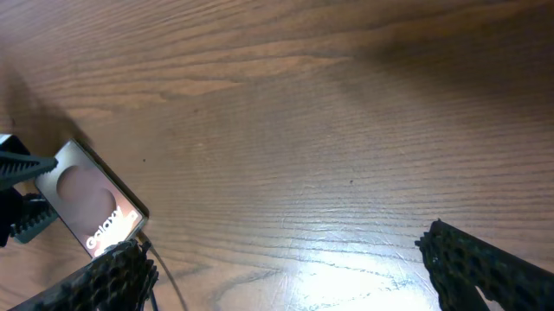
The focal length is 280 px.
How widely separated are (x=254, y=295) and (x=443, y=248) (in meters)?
0.229

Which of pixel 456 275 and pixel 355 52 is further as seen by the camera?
pixel 355 52

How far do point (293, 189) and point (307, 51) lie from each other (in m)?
0.122

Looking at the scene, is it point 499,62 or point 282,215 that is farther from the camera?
point 282,215

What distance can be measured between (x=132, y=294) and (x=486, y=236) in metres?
0.222

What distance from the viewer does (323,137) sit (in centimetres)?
24.0

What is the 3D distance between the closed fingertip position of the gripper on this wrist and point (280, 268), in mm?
178

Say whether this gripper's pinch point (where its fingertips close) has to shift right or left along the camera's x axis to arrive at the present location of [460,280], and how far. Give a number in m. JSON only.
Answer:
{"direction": "right", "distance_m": 0.048}

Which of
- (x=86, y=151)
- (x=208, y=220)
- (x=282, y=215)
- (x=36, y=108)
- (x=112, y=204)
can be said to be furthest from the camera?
(x=36, y=108)

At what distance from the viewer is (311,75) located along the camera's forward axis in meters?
0.243

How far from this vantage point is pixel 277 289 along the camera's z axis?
0.259 m

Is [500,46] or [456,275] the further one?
[500,46]

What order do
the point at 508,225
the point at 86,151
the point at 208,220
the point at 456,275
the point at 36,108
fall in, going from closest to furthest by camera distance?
the point at 456,275 < the point at 508,225 < the point at 208,220 < the point at 86,151 < the point at 36,108

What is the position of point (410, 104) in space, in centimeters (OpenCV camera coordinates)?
(10.4, -3.7, 21.3)

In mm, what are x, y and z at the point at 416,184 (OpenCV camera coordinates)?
(108, 23, 212)

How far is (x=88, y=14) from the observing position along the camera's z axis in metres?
0.357

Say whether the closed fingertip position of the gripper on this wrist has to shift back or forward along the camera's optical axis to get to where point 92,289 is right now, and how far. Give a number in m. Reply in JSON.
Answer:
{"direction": "back", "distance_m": 0.023}

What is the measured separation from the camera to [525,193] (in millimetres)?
186

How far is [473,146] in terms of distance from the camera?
19.7cm

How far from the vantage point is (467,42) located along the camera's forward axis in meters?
0.198

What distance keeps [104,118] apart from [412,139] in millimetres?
346

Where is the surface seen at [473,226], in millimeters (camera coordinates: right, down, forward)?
(142, 52, 198)

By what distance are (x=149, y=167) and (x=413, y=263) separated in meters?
0.279

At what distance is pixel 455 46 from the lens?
201 millimetres

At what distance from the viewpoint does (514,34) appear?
0.614ft

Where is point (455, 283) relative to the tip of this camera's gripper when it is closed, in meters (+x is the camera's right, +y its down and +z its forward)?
(0.048, -0.001, -0.022)

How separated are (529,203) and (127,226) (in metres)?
0.367
